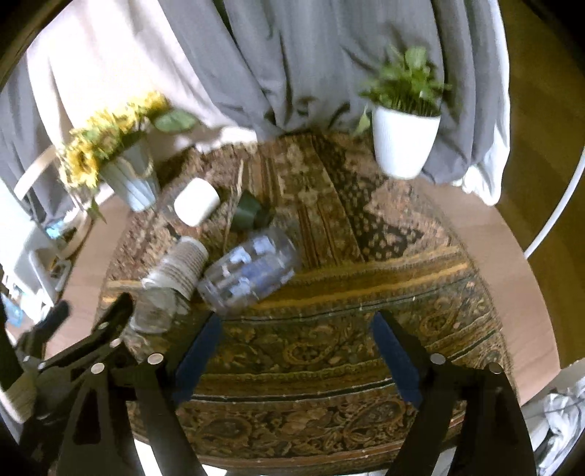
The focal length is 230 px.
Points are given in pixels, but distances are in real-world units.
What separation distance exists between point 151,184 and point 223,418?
502 mm

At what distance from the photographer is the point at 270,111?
44.0 centimetres

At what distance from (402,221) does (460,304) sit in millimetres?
169

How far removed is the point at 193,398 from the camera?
0.21 metres

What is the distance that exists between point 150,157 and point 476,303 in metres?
0.67

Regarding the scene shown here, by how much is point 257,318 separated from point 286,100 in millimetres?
449

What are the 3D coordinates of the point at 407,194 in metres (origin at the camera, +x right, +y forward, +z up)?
(0.217, 0.388, 0.110)

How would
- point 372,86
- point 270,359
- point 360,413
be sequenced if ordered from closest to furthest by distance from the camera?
1. point 360,413
2. point 270,359
3. point 372,86

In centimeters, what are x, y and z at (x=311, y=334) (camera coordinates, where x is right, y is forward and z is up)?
(1.9, 25.5, -9.8)

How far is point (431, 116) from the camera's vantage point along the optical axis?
0.973 ft

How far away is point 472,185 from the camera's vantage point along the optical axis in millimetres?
380

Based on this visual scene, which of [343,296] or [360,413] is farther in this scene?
[343,296]

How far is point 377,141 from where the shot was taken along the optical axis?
39.5 centimetres

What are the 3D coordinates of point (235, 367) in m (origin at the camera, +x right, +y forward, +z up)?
(-0.072, 0.235, -0.137)

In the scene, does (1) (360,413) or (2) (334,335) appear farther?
(2) (334,335)

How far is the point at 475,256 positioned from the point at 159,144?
28.56 inches

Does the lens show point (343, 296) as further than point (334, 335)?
Yes

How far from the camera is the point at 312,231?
35.4 centimetres

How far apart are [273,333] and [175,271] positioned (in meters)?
0.15

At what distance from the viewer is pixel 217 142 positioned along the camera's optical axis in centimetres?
53.2

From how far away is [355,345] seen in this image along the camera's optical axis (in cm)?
24.0

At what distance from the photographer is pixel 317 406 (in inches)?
7.88

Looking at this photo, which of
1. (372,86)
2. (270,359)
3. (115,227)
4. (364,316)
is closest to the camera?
(270,359)
